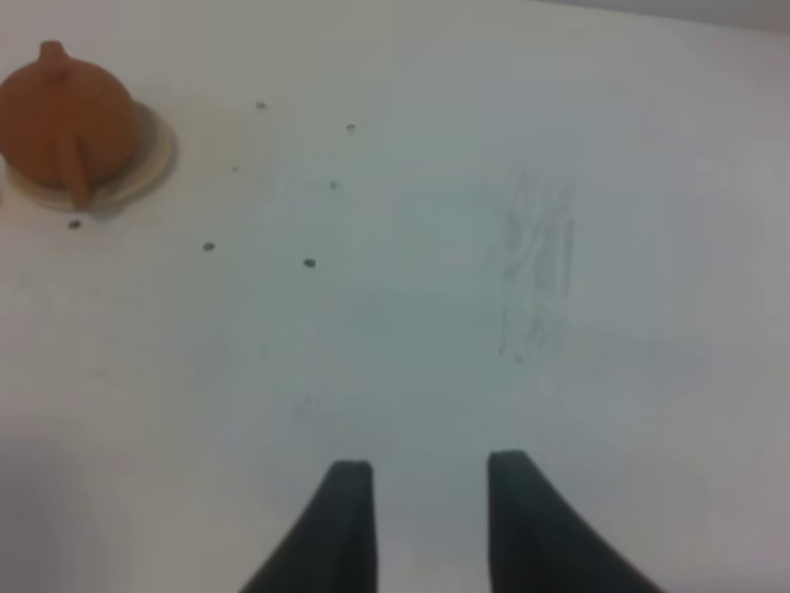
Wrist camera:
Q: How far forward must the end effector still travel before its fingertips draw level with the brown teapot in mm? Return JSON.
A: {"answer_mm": 360}
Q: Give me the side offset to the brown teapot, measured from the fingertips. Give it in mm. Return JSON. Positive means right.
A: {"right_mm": -186}
